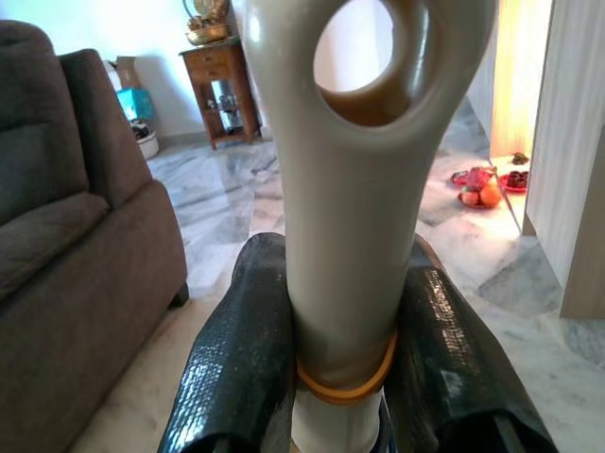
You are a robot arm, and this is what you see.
### How distant is the point at (x=83, y=135) from the point at (x=80, y=143) (inches)? Return JSON.
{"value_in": 0.9}

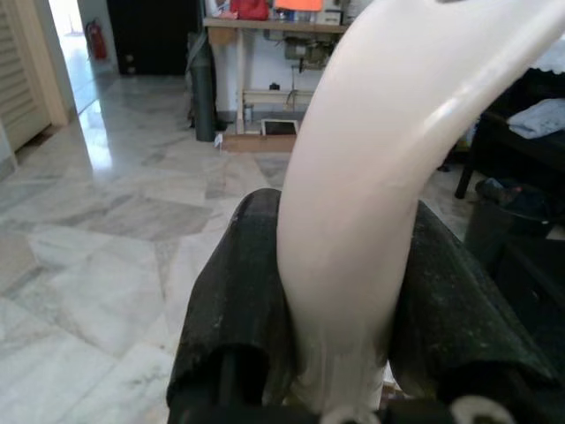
### How distant is the point at (x=160, y=282) from the point at (x=95, y=367) (inches)? Return JSON.
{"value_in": 12.8}

